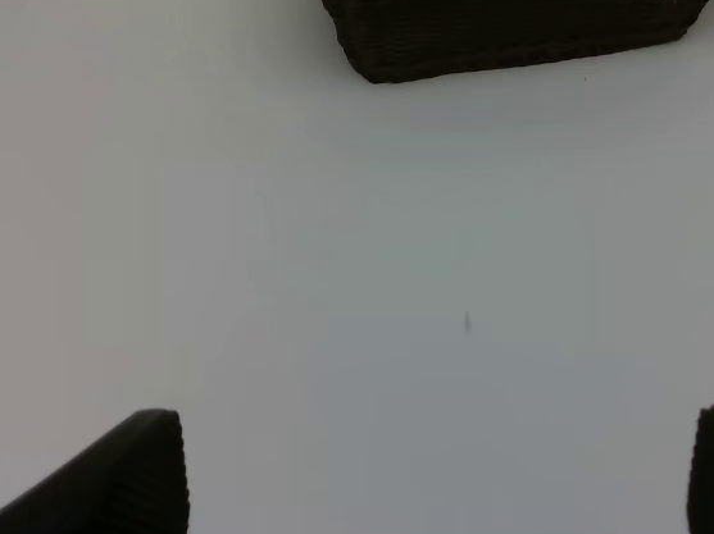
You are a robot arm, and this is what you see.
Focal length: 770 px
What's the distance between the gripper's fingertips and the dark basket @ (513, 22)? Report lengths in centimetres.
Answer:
approximately 42 cm
